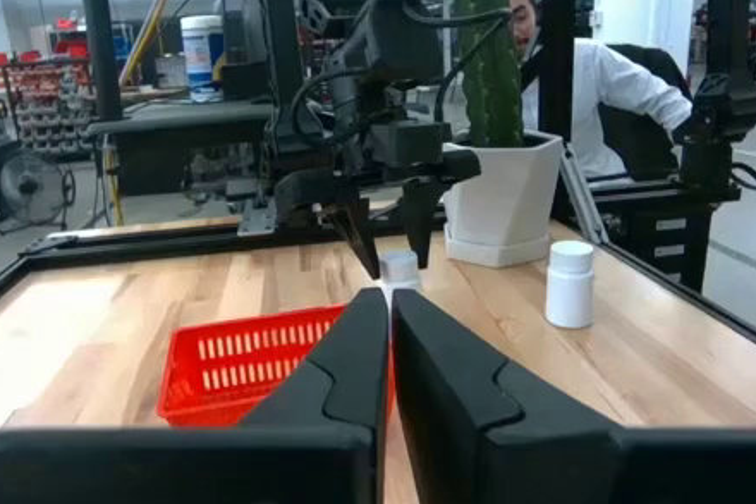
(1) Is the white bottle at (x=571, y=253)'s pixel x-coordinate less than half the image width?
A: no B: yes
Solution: A
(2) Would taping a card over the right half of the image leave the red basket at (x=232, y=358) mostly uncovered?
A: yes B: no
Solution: A
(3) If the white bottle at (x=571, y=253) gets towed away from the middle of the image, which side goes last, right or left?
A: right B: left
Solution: B
